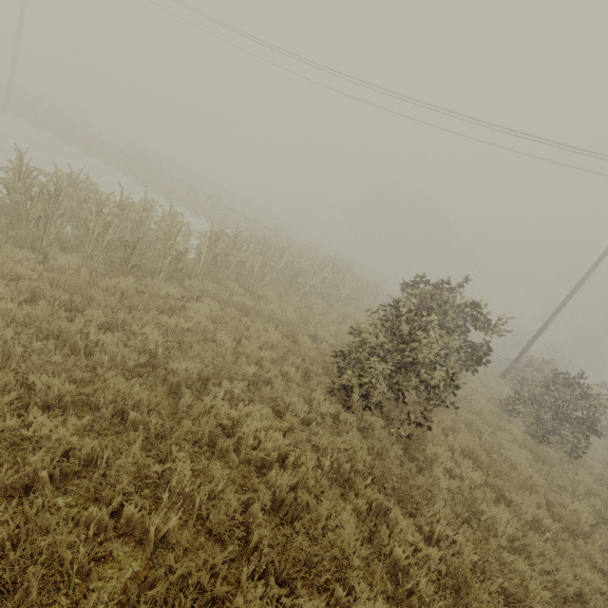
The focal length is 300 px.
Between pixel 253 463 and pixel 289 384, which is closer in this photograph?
pixel 253 463

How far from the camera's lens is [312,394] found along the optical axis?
659cm

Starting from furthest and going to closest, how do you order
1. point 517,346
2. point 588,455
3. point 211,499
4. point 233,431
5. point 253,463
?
point 517,346
point 588,455
point 233,431
point 253,463
point 211,499

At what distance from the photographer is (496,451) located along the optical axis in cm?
796

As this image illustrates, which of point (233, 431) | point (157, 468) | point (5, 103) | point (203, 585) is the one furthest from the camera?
point (5, 103)

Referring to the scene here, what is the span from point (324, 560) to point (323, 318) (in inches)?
356

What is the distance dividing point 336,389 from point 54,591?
4.96 meters

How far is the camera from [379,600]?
3314mm

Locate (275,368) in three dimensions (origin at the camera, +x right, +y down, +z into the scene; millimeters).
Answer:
(-615, 1408, 6676)

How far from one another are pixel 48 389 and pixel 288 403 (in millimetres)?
3426

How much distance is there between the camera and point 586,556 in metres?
5.68

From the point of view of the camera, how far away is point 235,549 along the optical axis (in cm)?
333

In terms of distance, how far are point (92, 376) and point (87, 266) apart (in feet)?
11.7

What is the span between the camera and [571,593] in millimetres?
4320

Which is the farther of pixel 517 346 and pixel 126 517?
pixel 517 346

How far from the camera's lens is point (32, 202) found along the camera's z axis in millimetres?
6445

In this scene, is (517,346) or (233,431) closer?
(233,431)

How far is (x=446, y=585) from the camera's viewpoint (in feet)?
11.9

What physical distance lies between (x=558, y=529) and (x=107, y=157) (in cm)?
3192

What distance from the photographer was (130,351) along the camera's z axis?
16.3 feet

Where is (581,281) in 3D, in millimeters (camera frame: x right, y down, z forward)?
(14289, -1148, 15633)

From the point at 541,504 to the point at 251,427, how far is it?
7276mm

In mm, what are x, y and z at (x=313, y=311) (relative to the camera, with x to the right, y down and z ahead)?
(401, 286, 12211)
